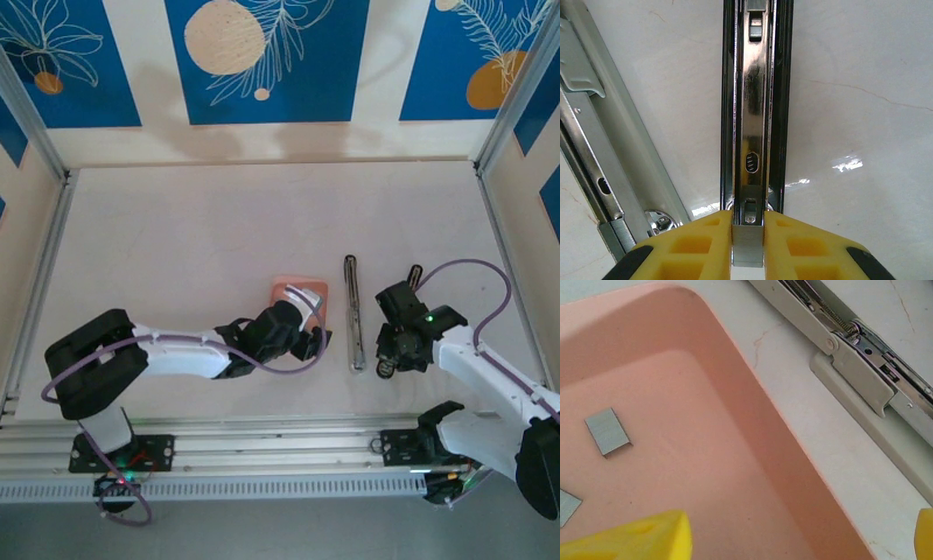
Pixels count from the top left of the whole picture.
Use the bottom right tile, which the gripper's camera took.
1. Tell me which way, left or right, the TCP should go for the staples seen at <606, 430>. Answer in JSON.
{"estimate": "left"}
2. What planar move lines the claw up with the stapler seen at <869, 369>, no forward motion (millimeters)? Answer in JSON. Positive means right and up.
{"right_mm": 33, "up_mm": 9}
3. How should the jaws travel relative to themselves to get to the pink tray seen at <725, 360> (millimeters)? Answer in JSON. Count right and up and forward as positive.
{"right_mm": -34, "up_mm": 17, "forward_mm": 80}
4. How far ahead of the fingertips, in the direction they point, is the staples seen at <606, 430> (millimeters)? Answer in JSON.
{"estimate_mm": 65}
